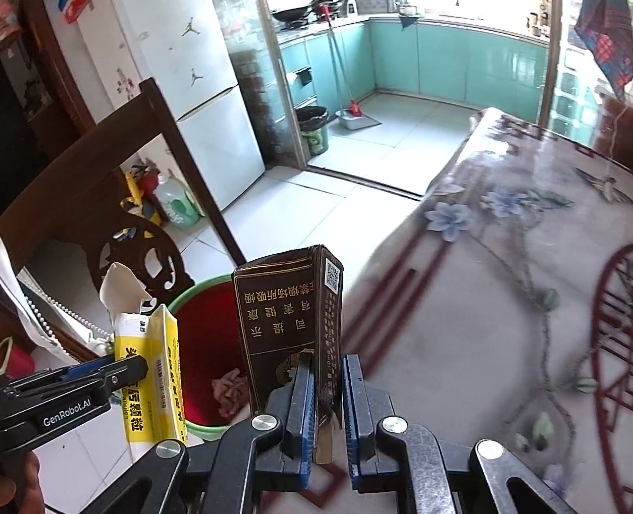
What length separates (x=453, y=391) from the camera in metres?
0.216

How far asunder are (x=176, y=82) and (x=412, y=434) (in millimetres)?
1559

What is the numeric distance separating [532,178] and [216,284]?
0.504 m

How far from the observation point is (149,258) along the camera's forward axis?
53.2 cm

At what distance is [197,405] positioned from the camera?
0.417m

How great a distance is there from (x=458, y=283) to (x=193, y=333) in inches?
15.55

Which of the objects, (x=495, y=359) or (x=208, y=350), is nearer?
(x=495, y=359)

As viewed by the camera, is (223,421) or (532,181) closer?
(532,181)

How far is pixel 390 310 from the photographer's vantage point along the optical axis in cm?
27.8

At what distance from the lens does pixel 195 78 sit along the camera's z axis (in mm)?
1242

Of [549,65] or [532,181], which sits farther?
[549,65]

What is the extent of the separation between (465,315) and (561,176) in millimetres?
328

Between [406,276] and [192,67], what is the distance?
1461mm

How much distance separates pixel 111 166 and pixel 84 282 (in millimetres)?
1695

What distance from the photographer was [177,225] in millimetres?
1699

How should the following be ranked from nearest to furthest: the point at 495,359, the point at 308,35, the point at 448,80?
the point at 495,359, the point at 308,35, the point at 448,80

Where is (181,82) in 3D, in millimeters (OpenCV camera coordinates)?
(-627, -828, 1195)

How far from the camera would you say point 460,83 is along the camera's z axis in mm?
2061

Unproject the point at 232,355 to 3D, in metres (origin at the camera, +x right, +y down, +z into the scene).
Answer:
(-0.155, 0.179, 0.539)

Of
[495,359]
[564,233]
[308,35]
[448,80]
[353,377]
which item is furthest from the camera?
[448,80]

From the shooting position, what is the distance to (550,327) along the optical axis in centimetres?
22.9

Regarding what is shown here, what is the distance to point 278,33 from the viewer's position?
178.2cm

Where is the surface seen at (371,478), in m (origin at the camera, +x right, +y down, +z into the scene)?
(0.013, 0.053, 0.060)
